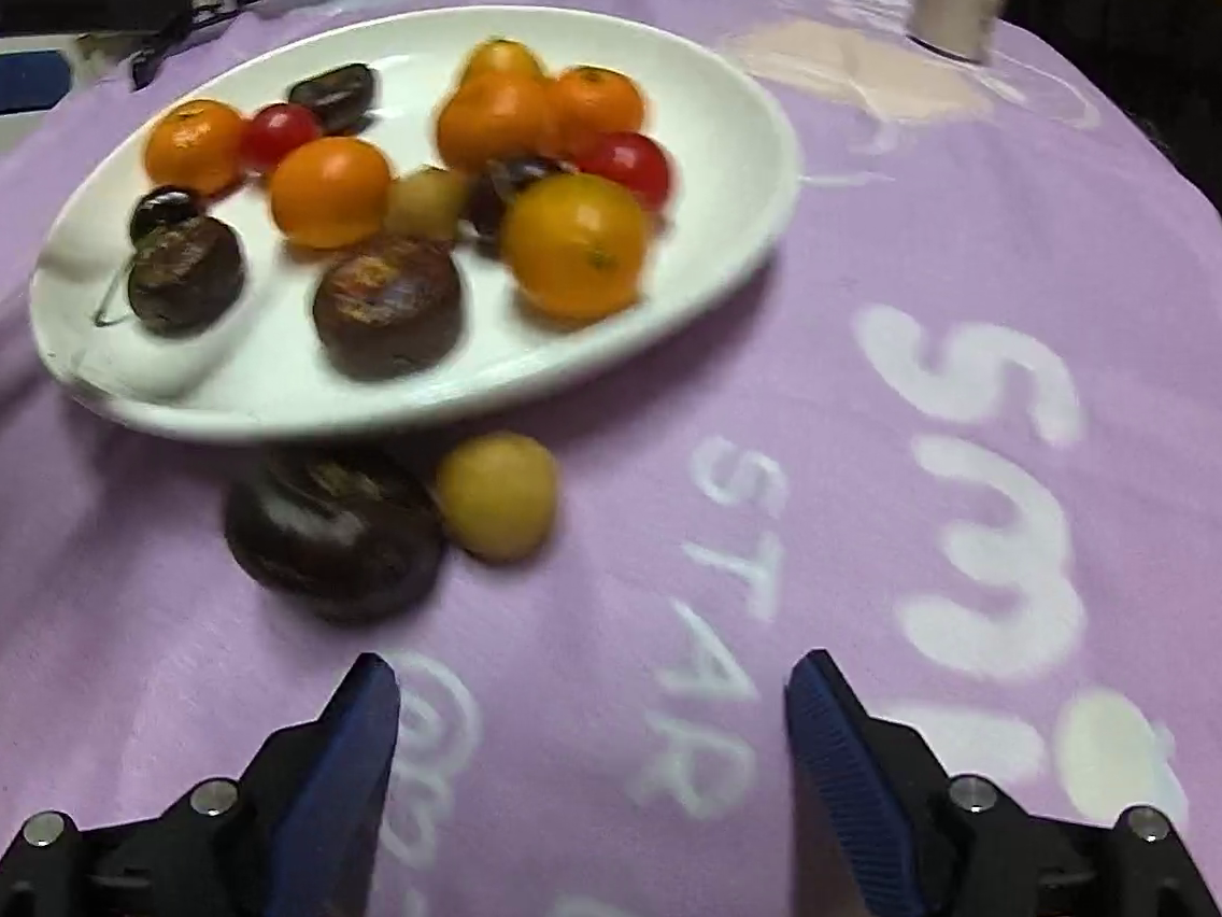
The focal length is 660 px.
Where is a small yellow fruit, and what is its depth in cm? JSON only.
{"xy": [496, 491], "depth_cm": 12.3}
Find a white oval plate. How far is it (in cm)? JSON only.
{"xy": [251, 379], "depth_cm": 15.5}
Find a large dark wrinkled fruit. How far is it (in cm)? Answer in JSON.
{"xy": [340, 530], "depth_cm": 11.0}
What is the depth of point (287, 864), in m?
0.064
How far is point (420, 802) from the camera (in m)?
0.108
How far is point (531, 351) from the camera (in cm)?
15.8
